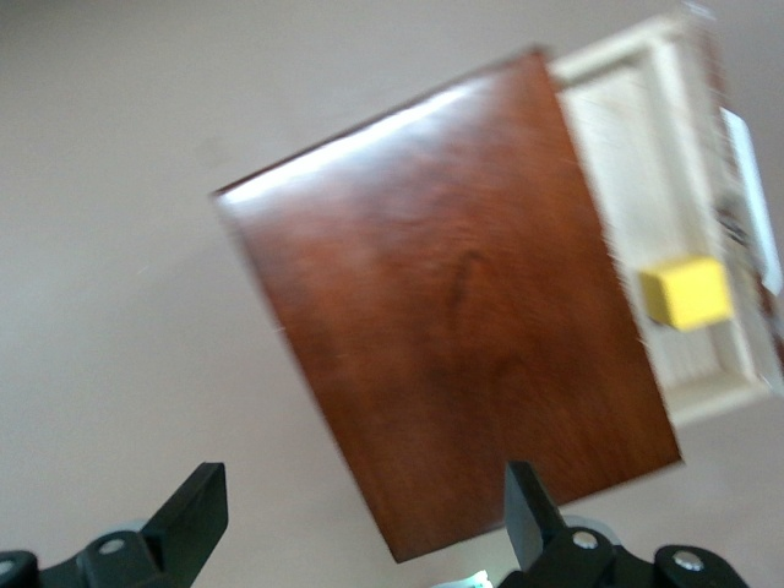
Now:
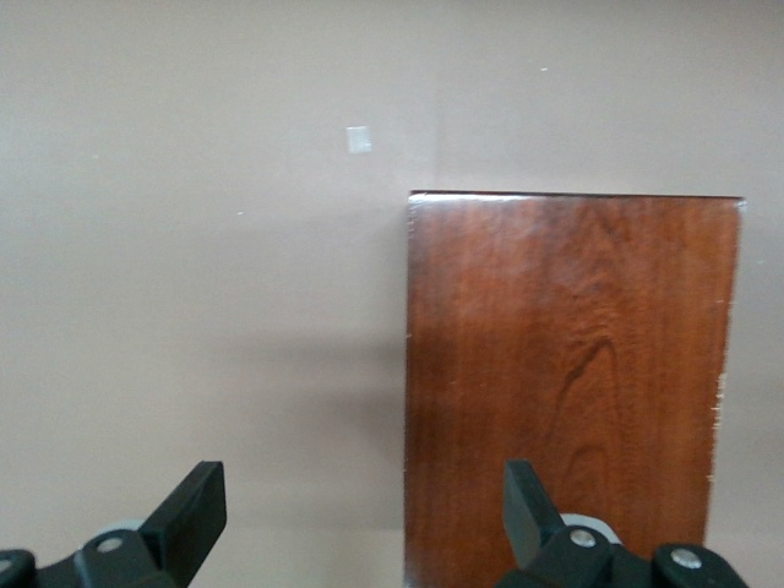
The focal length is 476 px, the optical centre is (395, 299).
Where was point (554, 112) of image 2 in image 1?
[381, 37]
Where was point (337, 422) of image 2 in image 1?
[319, 420]
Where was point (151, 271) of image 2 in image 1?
[95, 355]
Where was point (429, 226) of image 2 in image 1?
[249, 217]
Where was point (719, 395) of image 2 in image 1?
[611, 253]
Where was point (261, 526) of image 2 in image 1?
[298, 538]
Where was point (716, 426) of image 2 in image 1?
[623, 287]
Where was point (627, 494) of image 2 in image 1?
[565, 391]
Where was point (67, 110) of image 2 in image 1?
out of view
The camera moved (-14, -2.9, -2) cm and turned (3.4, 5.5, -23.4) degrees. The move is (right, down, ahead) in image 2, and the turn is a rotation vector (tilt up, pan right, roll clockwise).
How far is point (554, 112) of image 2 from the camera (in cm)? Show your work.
In image 1: (381, 37)
Lens distortion: small
Without the rotation = (381, 37) rotated by (-3.4, -5.5, 23.4) degrees = (434, 79)
Shift in x = 434 - 554 = -120 px
Pixels from centre = 434 - 395 = 39 px
Depth = (focal length * move right - pixels from centre * move ahead) / shift = (476 * (-14) - 39 * (-2)) / (-120) = (-6664 - (-78)) / (-120) = -6586 / (-120) = 54.9 cm
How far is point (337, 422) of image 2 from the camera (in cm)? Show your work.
In image 1: (319, 420)
Lens distortion: small
Without the rotation = (319, 420) rotated by (-3.4, -5.5, 23.4) degrees = (221, 402)
Shift in x = 221 - 337 = -116 px
Pixels from centre = 221 - 395 = -174 px
Depth = (focal length * move right - pixels from centre * move ahead) / shift = (476 * (-14) - (-174) * (-2)) / (-116) = (-6664 - 348) / (-116) = -7012 / (-116) = 60.4 cm
